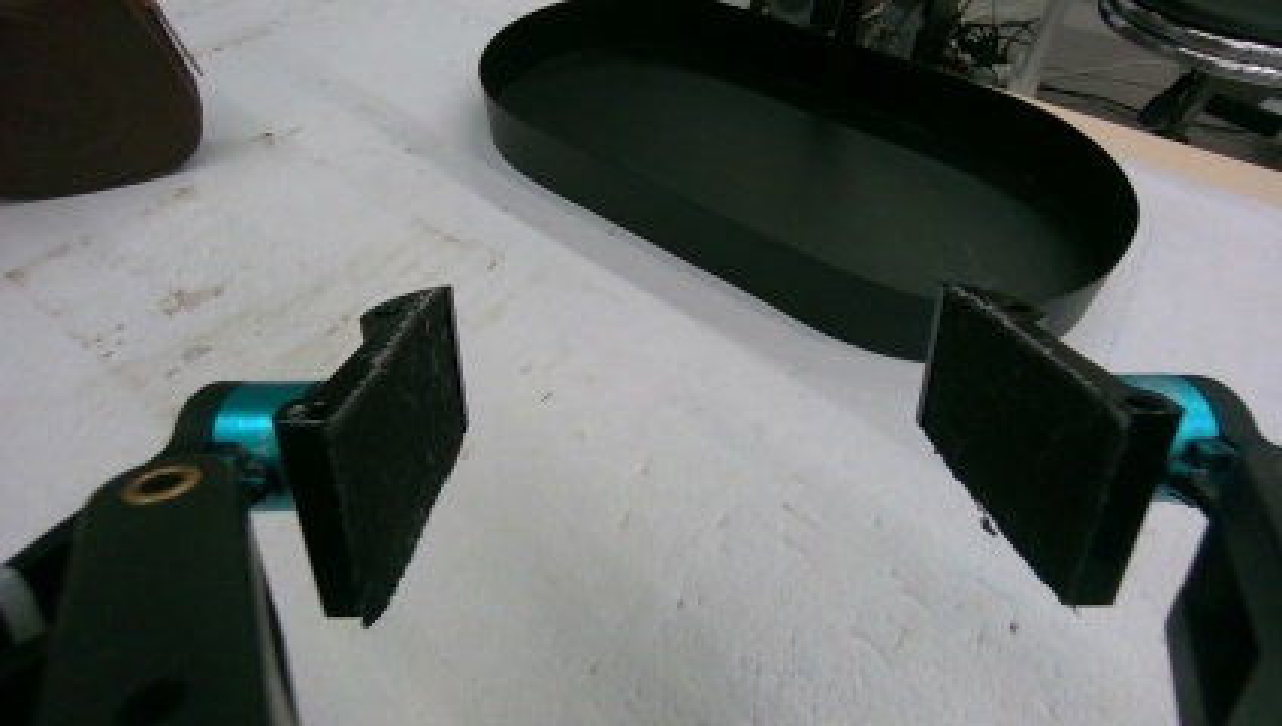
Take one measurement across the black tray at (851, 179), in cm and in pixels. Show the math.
True size ≈ 28.6 cm
Edges: (481, 69), (1104, 277)
Apparent size = √((1104 - 481)² + (277 - 69)²) = 657 px
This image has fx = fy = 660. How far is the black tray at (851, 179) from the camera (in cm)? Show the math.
Depth = focal length × true size / apparent size = 660 × 28.6 / 657 = 28.7 cm
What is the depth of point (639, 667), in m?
0.164
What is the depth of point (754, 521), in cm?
19.0
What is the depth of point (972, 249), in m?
0.270
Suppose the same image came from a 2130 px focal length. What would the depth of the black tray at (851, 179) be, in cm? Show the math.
Depth = focal length × true size / apparent size = 2130 × 28.6 / 657 = 92.7 cm
